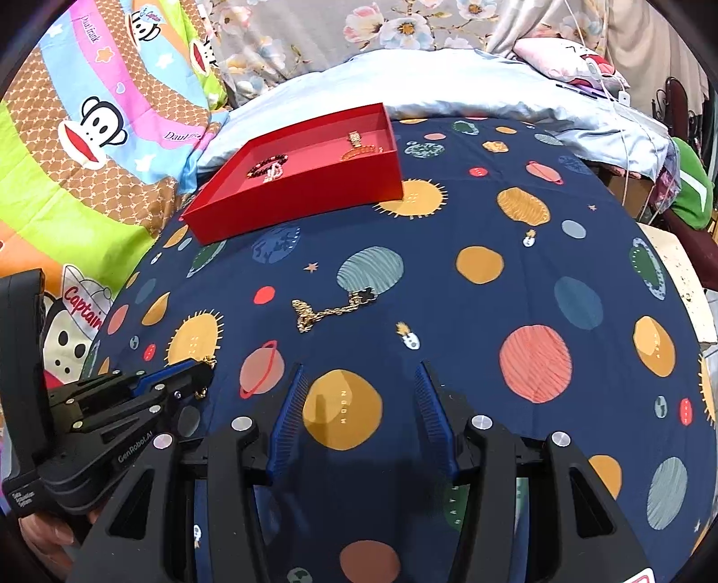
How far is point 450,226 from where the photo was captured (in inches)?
8.41

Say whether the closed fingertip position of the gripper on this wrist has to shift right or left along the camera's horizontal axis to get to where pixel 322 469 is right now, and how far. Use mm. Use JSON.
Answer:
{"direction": "left", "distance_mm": 21}

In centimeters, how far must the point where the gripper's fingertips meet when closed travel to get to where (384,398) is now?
2.6

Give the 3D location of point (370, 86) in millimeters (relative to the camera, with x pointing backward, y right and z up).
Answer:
(-529, 24, 525)

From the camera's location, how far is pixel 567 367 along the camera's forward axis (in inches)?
4.91

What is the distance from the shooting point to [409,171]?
283 mm

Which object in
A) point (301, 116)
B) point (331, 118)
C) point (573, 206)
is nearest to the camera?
point (573, 206)

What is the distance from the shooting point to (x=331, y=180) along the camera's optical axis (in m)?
0.233

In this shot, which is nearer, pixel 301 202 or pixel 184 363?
pixel 184 363

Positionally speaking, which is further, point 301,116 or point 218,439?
point 301,116

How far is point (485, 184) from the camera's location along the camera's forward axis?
0.795ft

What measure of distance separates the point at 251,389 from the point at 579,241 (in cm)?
27.5

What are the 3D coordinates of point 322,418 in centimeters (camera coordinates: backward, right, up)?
(-14.6, -2.1, -6.5)

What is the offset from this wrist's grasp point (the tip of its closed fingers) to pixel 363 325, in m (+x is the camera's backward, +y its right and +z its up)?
(-0.049, 0.001, 0.021)

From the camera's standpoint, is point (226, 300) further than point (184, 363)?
Yes

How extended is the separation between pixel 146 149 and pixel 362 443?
742 millimetres

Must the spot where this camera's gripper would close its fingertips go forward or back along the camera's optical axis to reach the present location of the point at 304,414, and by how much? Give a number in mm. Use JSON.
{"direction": "forward", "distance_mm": 20}

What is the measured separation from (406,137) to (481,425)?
39.8 centimetres

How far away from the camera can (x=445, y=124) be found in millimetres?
364

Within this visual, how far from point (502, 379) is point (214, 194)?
1.230 ft

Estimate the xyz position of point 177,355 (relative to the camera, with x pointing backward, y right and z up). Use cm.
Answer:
(-20.1, -15.8, -4.6)

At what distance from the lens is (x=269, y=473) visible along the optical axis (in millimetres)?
64

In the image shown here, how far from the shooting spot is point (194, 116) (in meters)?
0.558

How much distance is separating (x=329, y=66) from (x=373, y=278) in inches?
48.04

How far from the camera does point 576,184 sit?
21.9 centimetres

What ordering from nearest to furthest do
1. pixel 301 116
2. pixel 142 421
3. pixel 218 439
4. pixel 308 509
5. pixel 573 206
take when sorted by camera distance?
pixel 218 439, pixel 142 421, pixel 308 509, pixel 573 206, pixel 301 116

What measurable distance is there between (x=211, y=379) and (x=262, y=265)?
0.363 feet
